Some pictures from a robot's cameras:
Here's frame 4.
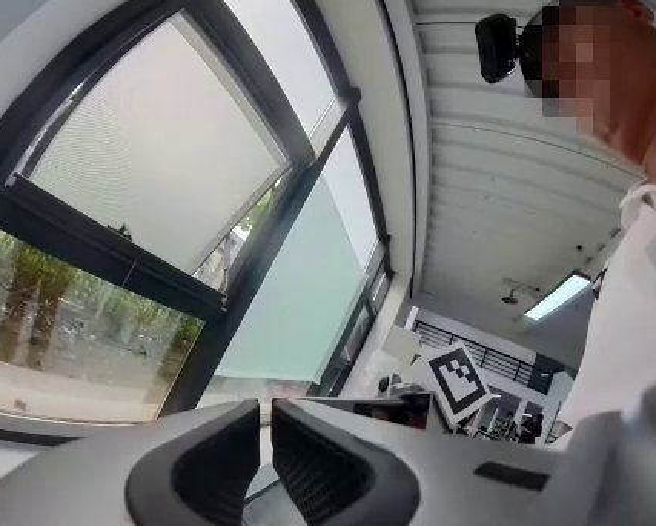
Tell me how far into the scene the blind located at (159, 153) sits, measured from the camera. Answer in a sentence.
The camera sees the blind located at (159, 153) at a depth of 0.670 meters.
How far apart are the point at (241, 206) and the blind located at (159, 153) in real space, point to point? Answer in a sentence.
The point at (241, 206) and the blind located at (159, 153) sit about 0.457 meters from each other.
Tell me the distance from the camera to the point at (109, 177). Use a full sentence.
The camera's distance to the point at (109, 177) comes out to 0.566 meters.
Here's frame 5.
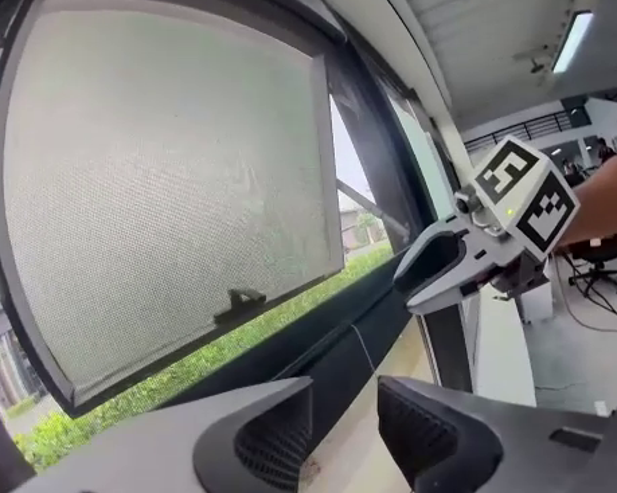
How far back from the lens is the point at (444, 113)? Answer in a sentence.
In this image, the depth of the point at (444, 113) is roughly 2.359 meters.
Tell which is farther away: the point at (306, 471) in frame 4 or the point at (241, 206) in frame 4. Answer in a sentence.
Between the point at (241, 206) in frame 4 and the point at (306, 471) in frame 4, the one that lies farther from the camera is the point at (241, 206) in frame 4.
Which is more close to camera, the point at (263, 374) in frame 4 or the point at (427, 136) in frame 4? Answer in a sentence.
Comparing the point at (263, 374) in frame 4 with the point at (427, 136) in frame 4, the nearer to the camera is the point at (263, 374) in frame 4.
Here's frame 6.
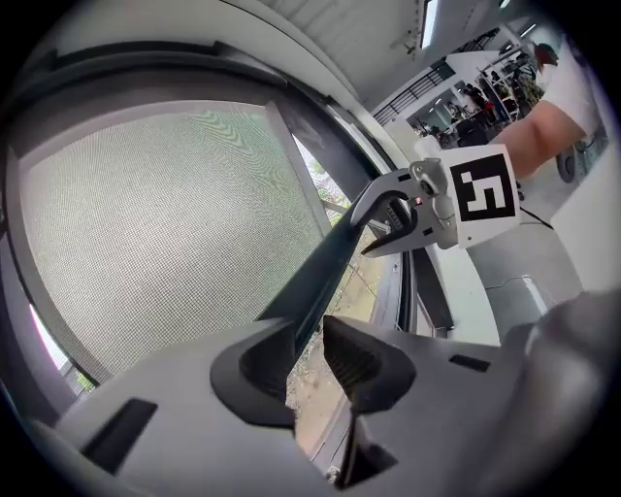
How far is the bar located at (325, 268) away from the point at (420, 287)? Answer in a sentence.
The distance separating the bar located at (325, 268) and the point at (420, 287) is roughly 0.714 meters.
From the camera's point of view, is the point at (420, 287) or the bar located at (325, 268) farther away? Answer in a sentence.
When the bar located at (325, 268) and the point at (420, 287) are compared by camera distance, the farther is the point at (420, 287).
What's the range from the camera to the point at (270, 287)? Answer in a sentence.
Seen from the camera, the point at (270, 287) lies at a depth of 0.403 meters.
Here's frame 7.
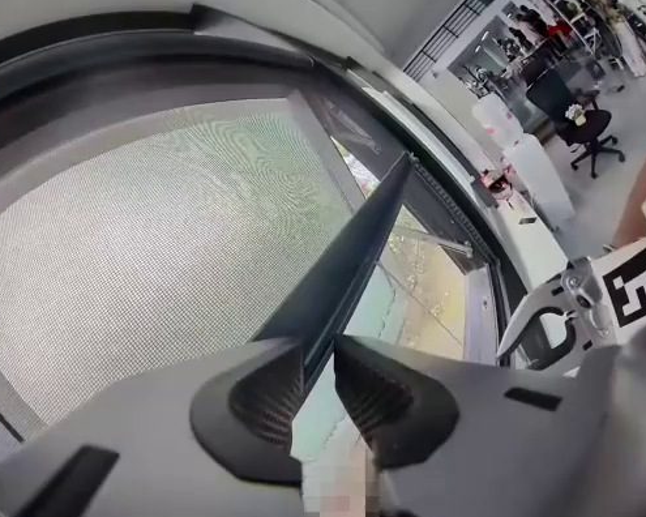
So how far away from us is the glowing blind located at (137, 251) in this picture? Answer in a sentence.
The camera sees the glowing blind located at (137, 251) at a depth of 0.203 meters.
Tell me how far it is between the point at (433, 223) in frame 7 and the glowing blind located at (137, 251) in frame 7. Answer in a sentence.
Measured in 3D, the distance from the point at (433, 223) in frame 7 to the glowing blind located at (137, 251) in frame 7 is 0.669 meters.
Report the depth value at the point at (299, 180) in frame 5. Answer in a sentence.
The point at (299, 180) in frame 5 appears at a camera distance of 0.616 meters.
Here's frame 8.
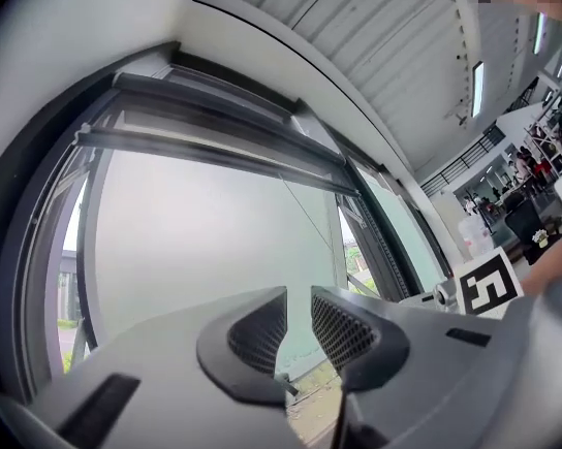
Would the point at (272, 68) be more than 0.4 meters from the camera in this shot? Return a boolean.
true
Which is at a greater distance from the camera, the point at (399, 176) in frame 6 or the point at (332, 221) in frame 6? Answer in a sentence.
Out of the point at (399, 176) in frame 6 and the point at (332, 221) in frame 6, the one further from the camera is the point at (332, 221) in frame 6.
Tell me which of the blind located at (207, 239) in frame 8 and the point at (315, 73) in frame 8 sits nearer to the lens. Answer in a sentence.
Of the blind located at (207, 239) in frame 8 and the point at (315, 73) in frame 8, the one in front from the camera's view is the blind located at (207, 239) in frame 8.
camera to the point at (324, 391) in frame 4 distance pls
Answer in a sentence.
The point at (324, 391) in frame 4 lies at roughly 2.427 meters from the camera.
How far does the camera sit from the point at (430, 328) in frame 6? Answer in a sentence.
Relative to the camera, the point at (430, 328) in frame 6 sits at a depth of 0.638 meters.
